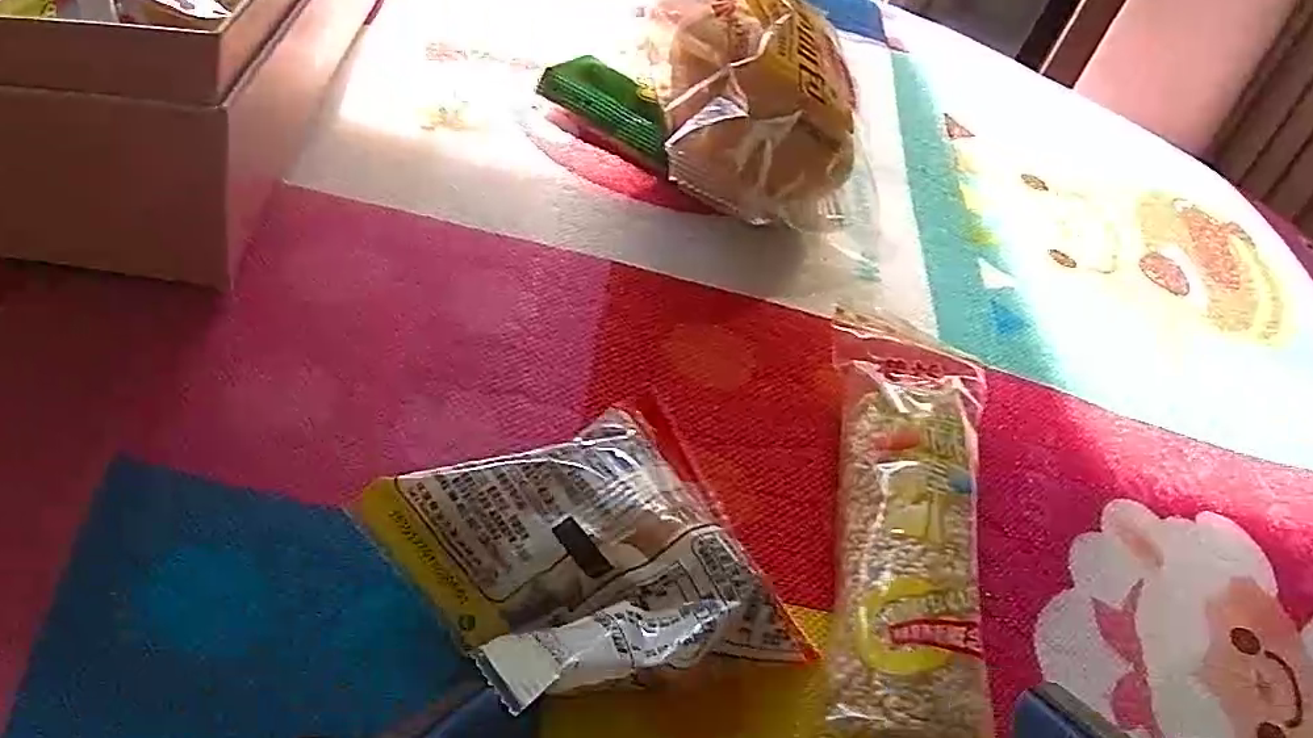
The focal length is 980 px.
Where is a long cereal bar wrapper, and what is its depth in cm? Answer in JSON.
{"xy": [906, 641], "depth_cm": 18.9}
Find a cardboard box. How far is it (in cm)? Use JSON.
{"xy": [72, 143], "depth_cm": 17.0}
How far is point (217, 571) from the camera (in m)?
0.171
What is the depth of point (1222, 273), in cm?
38.9
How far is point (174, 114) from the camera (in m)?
0.170
